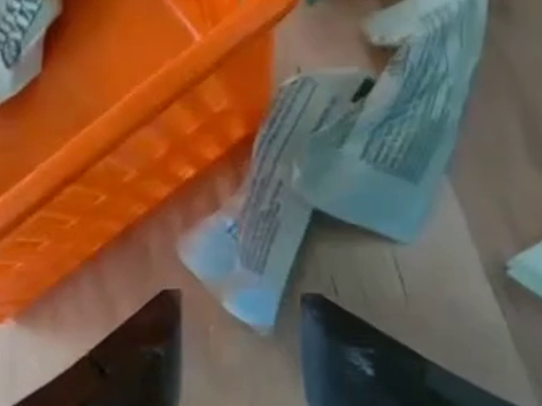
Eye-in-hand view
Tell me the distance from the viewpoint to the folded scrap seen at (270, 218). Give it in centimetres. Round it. The depth is 11 centimetres.
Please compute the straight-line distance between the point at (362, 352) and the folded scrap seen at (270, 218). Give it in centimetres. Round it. ~4 centimetres
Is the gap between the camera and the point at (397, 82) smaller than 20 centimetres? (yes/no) yes
